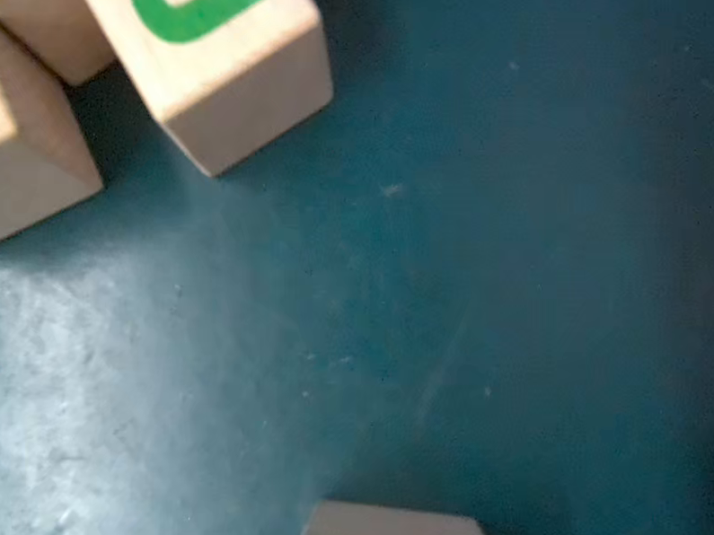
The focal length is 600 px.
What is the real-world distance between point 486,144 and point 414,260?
27mm

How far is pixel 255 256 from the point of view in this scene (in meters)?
0.12

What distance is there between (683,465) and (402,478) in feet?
0.18

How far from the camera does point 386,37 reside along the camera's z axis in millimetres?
132

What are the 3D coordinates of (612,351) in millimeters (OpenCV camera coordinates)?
(52, 16, 119)

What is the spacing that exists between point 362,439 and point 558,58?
3.33 inches

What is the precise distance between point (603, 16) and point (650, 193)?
0.122 ft

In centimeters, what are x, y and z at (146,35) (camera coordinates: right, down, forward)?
(-3.3, -3.4, 10.1)

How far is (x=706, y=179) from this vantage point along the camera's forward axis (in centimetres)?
12.5

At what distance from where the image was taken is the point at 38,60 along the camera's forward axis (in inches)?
4.80

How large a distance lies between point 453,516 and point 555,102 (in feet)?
0.27

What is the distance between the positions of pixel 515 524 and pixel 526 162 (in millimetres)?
68

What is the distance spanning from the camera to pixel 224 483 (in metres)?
0.12

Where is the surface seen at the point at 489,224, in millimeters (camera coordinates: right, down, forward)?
(28, -8, 124)

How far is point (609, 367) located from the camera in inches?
4.65

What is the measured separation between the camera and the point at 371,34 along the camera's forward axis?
0.13m

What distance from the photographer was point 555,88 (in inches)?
5.10

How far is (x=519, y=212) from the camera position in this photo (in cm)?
12.5
